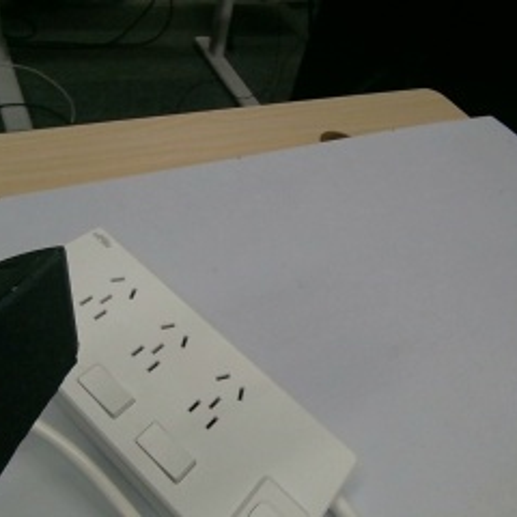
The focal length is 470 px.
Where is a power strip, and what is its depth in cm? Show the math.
Location: (222, 451)
Opposite edges: (119, 465), (228, 343)
Span in the image = √((228 - 119)² + (465 - 343)²) = 164 px
Real span ≈ 8.5 cm
Distance = focal length × real span / span in the image = 470 × 8.5 / 164 = 24.4 cm
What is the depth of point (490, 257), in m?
0.427
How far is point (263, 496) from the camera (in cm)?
22.4
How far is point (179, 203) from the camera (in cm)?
37.1
